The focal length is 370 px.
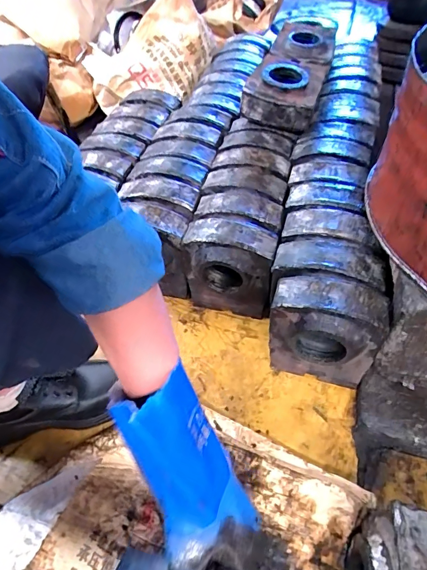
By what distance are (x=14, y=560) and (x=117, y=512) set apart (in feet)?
0.45

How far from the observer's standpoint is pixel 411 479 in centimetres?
51.9

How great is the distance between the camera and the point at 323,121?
2.789ft

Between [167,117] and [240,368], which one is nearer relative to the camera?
[240,368]

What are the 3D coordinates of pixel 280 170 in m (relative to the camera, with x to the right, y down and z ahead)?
(0.132, -0.225, 0.727)

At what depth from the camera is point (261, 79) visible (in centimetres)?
82.4

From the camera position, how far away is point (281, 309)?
51.8 centimetres

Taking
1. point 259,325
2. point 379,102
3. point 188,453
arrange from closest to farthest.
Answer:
point 188,453 → point 259,325 → point 379,102

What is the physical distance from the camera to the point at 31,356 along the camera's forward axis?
429 mm

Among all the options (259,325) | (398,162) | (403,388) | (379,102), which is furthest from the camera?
(379,102)

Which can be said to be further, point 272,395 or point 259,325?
point 259,325

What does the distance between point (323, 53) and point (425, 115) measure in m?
0.77

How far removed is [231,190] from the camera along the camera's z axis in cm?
67.5

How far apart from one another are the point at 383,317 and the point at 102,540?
46.2cm

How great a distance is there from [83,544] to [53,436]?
0.16 meters

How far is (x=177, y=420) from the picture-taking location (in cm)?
27.9

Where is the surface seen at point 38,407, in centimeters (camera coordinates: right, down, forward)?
(-24.8, 17.4, 52.5)

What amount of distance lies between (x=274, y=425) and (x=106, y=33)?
1.59m

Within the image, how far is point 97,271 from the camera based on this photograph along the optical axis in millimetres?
282

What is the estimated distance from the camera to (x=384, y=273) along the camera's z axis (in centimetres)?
55.2

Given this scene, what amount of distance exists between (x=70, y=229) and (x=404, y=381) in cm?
53.5

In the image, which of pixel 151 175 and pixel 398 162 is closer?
pixel 398 162

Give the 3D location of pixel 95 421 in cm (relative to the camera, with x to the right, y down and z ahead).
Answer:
(-18.3, 21.2, 57.4)
